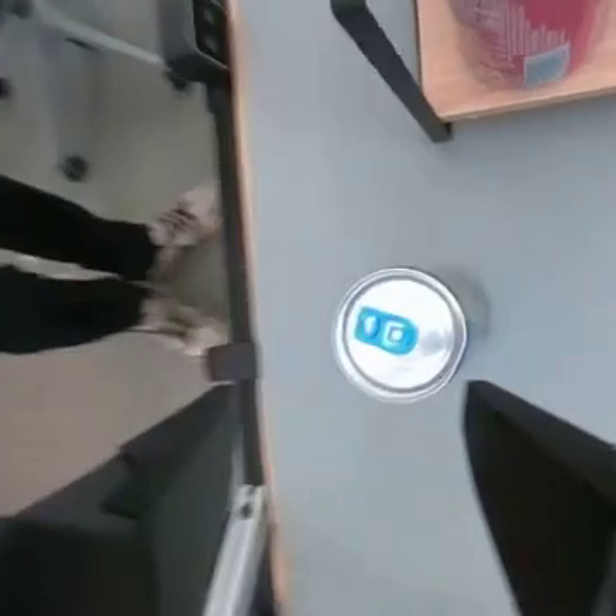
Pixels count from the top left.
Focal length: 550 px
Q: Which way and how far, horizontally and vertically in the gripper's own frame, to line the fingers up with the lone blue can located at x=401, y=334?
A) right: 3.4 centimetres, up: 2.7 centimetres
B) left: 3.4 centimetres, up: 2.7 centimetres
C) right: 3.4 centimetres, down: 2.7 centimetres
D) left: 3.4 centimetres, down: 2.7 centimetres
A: C
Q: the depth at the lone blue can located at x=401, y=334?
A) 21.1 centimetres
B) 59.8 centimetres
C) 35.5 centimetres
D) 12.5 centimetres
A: A
